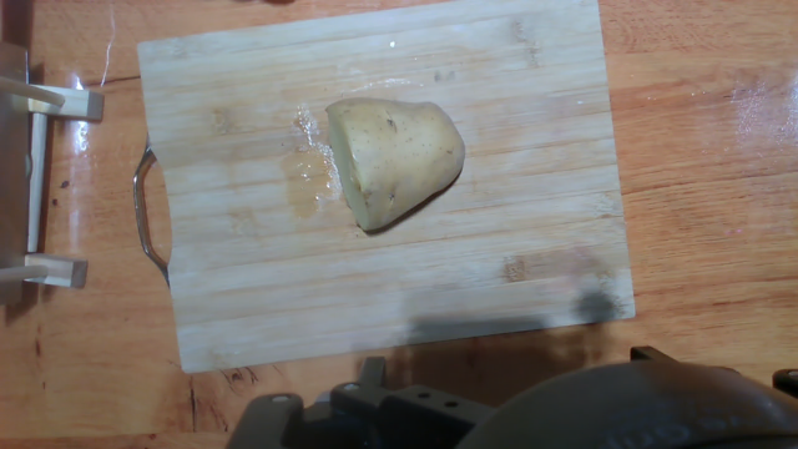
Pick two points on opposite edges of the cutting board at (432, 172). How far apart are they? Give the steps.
Real span ~ 32.4 cm
Opposite edges: (170, 206), (614, 150)
Span in the image = sqrt((614 - 170)**2 + (206 - 150)**2) = 448 px
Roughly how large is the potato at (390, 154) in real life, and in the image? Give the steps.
Real span ~ 8.2 cm
Opposite edges: (338, 171), (457, 134)
Span in the image = sqrt((457 - 338)**2 + (171 - 134)**2) = 125 px
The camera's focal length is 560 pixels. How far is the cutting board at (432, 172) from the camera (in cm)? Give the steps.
Distance from the camera = focal length * real span / span in the image = 560 * 32.4 / 448 = 40.5 cm
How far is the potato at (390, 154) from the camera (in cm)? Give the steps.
Distance from the camera = focal length * real span / span in the image = 560 * 8.2 / 125 = 36.7 cm
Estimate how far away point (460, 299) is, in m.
0.414
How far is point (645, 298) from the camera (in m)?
0.427
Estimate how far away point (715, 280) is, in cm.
42.6
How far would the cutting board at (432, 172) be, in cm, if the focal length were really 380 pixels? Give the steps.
Distance from the camera = focal length * real span / span in the image = 380 * 32.4 / 448 = 27.5 cm
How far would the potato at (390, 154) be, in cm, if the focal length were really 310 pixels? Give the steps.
Distance from the camera = focal length * real span / span in the image = 310 * 8.2 / 125 = 20.3 cm
